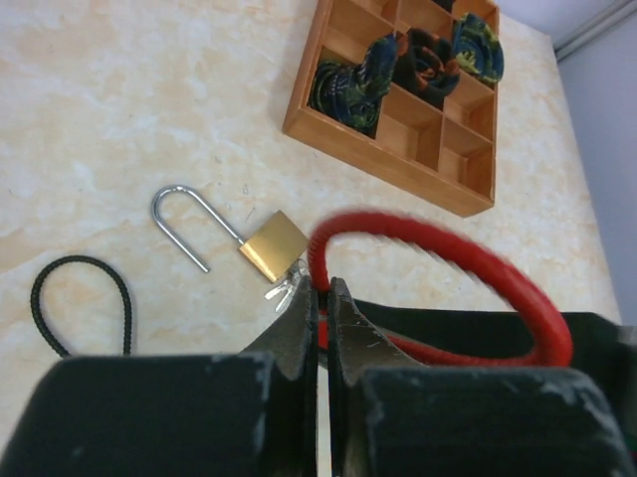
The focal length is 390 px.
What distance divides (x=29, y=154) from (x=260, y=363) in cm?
35.3

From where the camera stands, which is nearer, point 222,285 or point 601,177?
point 222,285

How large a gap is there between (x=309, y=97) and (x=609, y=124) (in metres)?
0.60

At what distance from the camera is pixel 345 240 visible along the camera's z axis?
16.10 inches

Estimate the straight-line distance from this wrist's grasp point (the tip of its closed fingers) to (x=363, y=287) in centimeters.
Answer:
26.1

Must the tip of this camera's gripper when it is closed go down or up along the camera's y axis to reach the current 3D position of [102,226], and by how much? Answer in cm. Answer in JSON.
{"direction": "up", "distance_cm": 3.0}

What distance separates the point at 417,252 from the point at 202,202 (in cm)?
24.5

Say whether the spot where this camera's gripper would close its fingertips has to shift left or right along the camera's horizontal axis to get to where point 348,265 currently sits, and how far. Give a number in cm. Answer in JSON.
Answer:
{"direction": "right", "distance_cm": 2.5}

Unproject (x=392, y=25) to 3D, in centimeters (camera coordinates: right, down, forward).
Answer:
(8.2, -25.6, 46.0)

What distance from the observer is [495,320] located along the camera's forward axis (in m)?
0.14

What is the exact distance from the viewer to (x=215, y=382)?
33 millimetres

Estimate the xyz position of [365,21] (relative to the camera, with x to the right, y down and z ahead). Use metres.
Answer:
(0.050, -0.259, 0.458)

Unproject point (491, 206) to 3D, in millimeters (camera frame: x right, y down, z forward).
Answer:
(198, -39, 457)

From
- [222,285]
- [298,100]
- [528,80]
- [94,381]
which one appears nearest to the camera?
[94,381]

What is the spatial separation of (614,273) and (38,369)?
2.498 ft

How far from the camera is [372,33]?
1.546 ft

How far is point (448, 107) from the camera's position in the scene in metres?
0.53

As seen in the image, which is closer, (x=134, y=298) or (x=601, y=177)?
(x=134, y=298)

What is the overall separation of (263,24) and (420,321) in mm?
402

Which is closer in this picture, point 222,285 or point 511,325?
point 511,325

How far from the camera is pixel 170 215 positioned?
1.098ft

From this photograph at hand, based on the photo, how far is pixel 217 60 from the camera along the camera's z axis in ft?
1.29

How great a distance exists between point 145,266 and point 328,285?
23.5 cm

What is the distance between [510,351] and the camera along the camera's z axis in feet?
0.44

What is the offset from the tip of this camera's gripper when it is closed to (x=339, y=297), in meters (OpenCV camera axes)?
(0.004, -0.001, -0.029)

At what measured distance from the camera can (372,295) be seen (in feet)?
1.33

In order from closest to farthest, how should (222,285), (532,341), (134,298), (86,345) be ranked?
1. (532,341)
2. (86,345)
3. (134,298)
4. (222,285)
